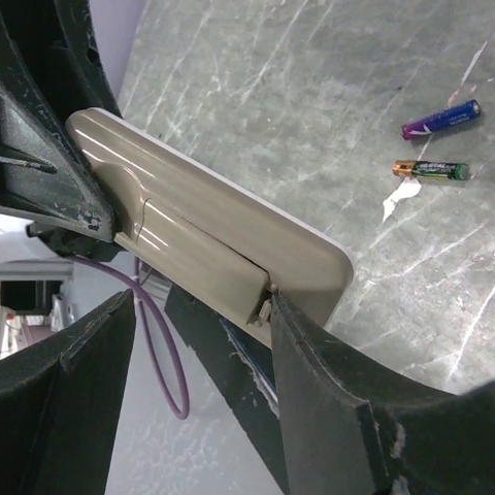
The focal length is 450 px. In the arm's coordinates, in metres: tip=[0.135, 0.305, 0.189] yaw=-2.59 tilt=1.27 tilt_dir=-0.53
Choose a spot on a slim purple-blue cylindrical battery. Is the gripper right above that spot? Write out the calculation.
Slim purple-blue cylindrical battery: pixel (462, 112)
Going straight down, the gripper lands at: (238, 301)
Gap right in the picture ≈ 0.007 m
Gap up in the picture ≈ 0.105 m
Picture right, in the arm's axes = (cos(yaw), sin(yaw)) = (cos(-2.59), sin(-2.59)) = (-0.852, -0.524)
Picture up, in the arm's axes = (-sin(yaw), cos(yaw)) = (0.524, -0.852)
Move = gap right · picture right + gap up · picture up = 0.007 · (-0.852, -0.524) + 0.105 · (0.524, -0.852) = (0.049, -0.093) m
New position = tip + move = (0.135, 0.305) + (0.049, -0.093) = (0.184, 0.212) m
Length of the move = √(0.049² + (-0.093)²) = 0.105 m
Lined up (within 0.02 m)? 0.105 ≥ 0.02, so no
